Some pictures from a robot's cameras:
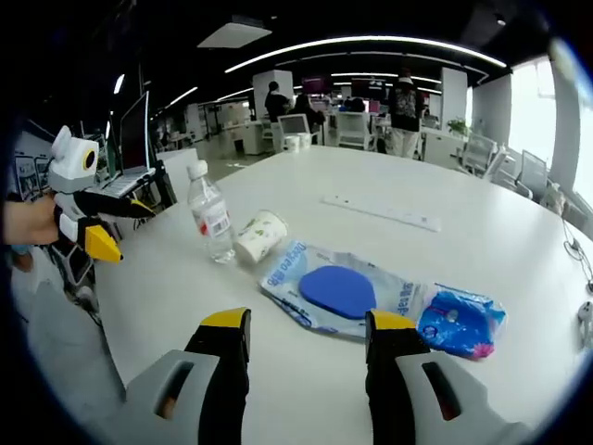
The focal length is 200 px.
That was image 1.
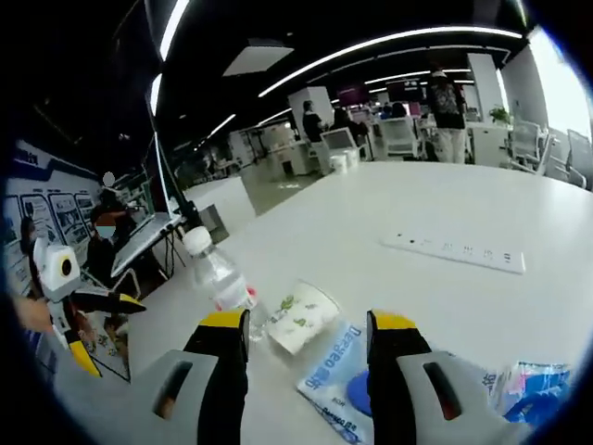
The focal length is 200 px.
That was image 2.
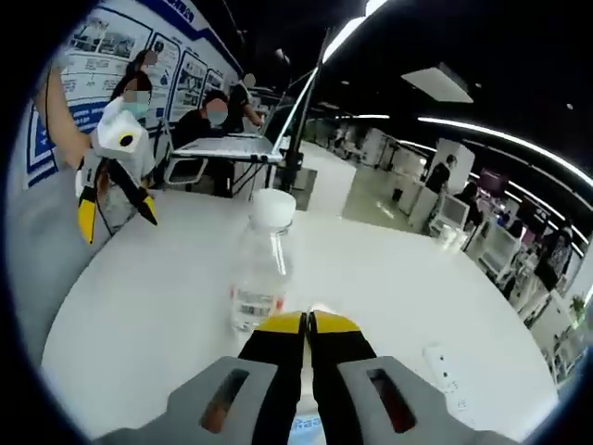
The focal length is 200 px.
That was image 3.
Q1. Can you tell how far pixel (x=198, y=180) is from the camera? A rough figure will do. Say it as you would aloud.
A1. one hundred forty-six centimetres

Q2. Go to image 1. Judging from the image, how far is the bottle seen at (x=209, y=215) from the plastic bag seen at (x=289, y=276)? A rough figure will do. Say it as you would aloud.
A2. fifteen centimetres

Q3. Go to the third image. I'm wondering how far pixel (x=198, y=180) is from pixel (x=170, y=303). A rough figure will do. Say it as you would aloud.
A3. one hundred fifty-four centimetres

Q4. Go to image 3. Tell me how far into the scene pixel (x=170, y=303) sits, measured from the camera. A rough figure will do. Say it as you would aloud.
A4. twenty centimetres

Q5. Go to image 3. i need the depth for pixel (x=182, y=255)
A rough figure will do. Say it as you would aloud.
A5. twenty-nine centimetres

